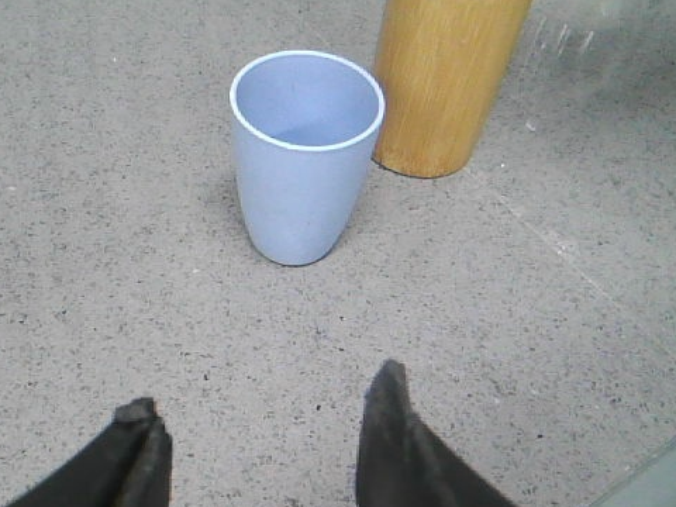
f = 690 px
Q: How much is the distance from the bamboo cylinder at (445, 78) to the blue cup at (304, 155)? Roughly is fine.
A: 13 centimetres
Q: open gripper how much for the blue cup? Roughly is fine.
A: 7 centimetres
Q: What does the blue cup measure lengthwise? Roughly is fine.
A: 12 centimetres
Q: Please tell me the depth of the bamboo cylinder as seen from the camera. Roughly is fine.
A: 41 centimetres
